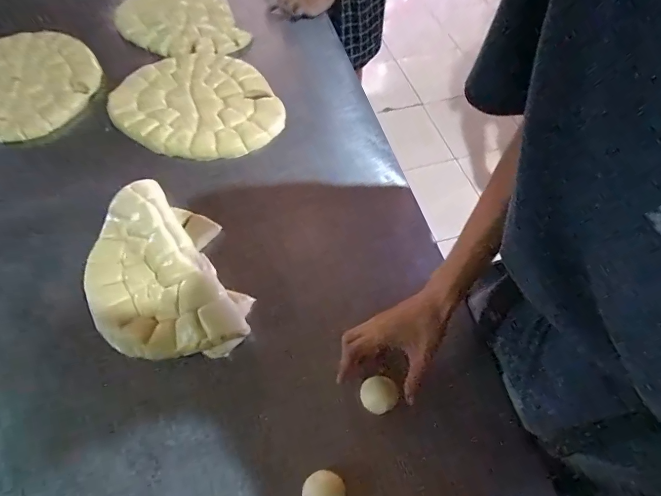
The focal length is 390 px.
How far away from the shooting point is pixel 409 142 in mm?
1885

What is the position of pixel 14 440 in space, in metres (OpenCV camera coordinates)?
(-0.394, 0.239, 0.485)

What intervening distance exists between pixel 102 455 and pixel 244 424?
173 millimetres

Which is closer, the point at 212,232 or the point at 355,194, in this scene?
the point at 212,232

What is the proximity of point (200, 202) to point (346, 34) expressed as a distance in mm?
828

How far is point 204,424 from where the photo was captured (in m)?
0.500

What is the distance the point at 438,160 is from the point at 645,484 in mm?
1605

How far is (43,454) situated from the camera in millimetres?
480

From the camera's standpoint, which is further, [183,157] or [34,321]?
[183,157]

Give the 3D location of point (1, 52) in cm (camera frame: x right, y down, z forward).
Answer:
(-64.6, -38.5, 75.2)

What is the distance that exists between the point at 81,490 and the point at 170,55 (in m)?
0.797

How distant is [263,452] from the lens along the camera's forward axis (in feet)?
1.612

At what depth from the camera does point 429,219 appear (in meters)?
1.696

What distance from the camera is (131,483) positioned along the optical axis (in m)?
0.465

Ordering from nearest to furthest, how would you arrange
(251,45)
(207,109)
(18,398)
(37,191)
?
(18,398) < (37,191) < (207,109) < (251,45)

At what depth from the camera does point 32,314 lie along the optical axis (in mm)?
552

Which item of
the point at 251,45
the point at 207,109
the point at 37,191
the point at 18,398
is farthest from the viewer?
the point at 251,45

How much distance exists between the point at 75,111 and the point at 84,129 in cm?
4.9

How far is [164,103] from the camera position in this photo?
0.744 m

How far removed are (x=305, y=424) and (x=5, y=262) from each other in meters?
0.512

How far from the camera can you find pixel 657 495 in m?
0.386

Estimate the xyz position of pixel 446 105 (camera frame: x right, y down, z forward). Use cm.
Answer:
(61.8, -76.1, 208.1)

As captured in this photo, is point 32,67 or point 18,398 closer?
point 18,398
